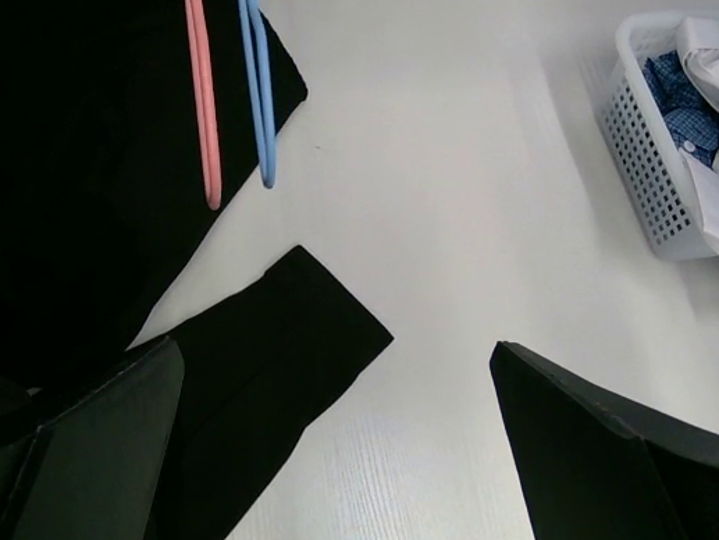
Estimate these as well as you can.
Which would the camera see as farther away: the spot at pixel (163, 3) or the spot at pixel (356, 390)? the spot at pixel (163, 3)
Along the viewing direction, how far away is the spot at pixel (235, 170)? 514 millimetres
Out of the spot at pixel (590, 49) and the spot at pixel (387, 412), which is closer in? the spot at pixel (387, 412)
Does the spot at pixel (577, 6) lie beyond 1000 millimetres of the camera? (yes/no) no
Distance, the spot at pixel (387, 412) to the spot at pixel (242, 401)? 124 millimetres
Less than 800 millimetres between the lens and the spot at pixel (242, 401)? (yes/no) yes
